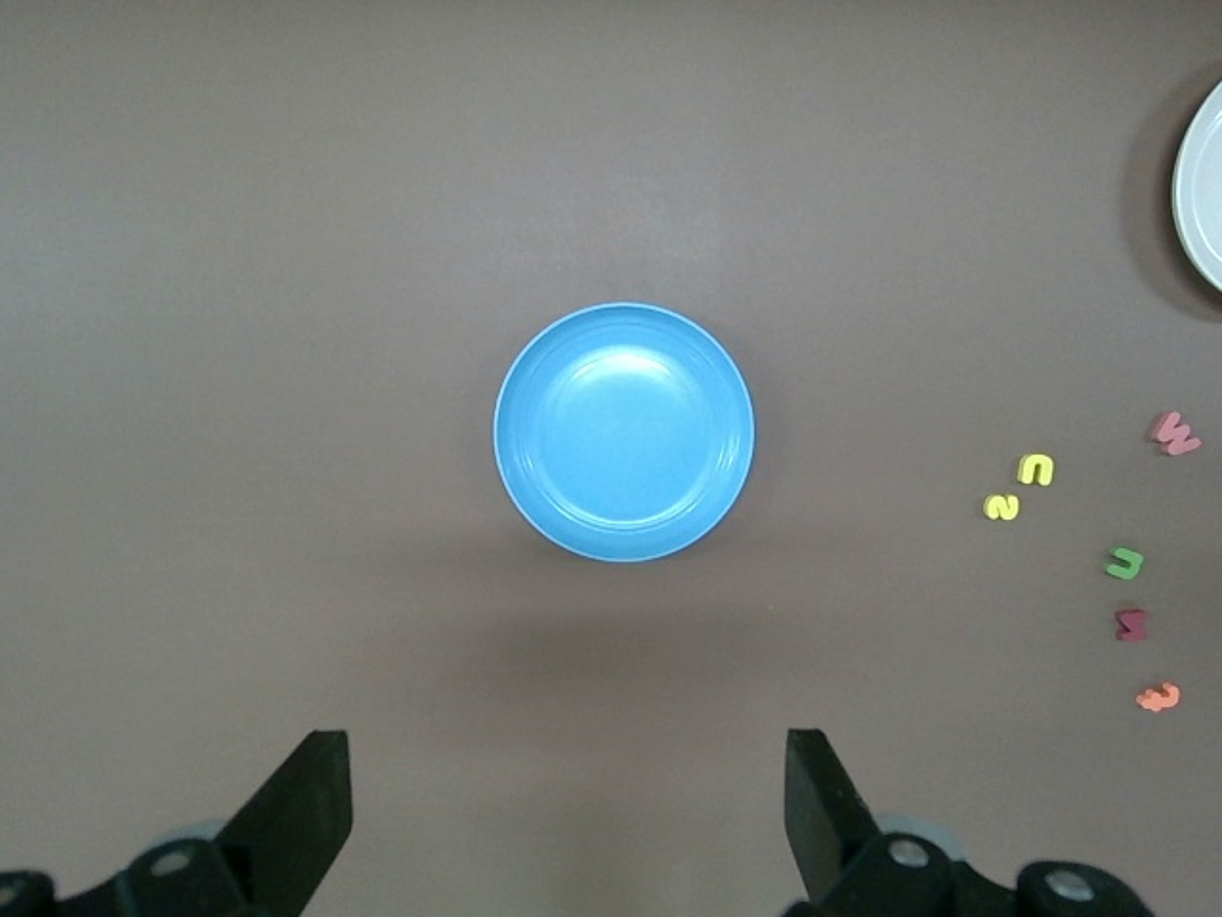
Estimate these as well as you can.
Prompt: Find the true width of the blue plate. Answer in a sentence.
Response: I'd estimate 19.7 cm.

